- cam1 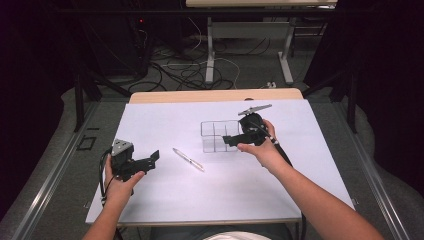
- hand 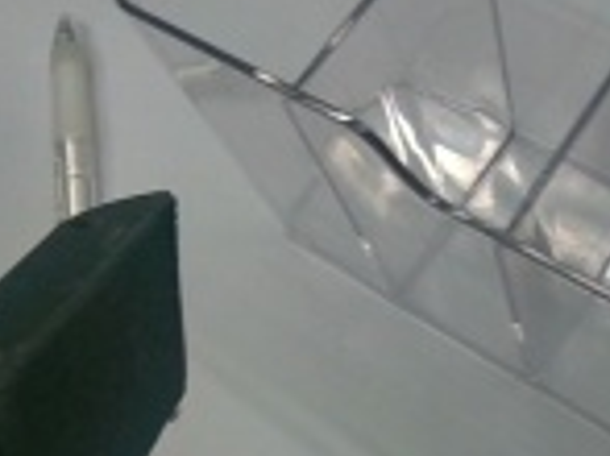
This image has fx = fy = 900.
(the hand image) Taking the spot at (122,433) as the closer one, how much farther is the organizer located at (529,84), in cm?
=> 12.7
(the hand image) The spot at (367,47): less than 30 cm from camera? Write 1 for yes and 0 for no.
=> 1
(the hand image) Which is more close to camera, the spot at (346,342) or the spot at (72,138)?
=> spot at (346,342)
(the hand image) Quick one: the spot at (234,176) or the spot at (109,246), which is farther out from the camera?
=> spot at (234,176)
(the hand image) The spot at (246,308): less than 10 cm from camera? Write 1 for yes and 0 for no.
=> 0
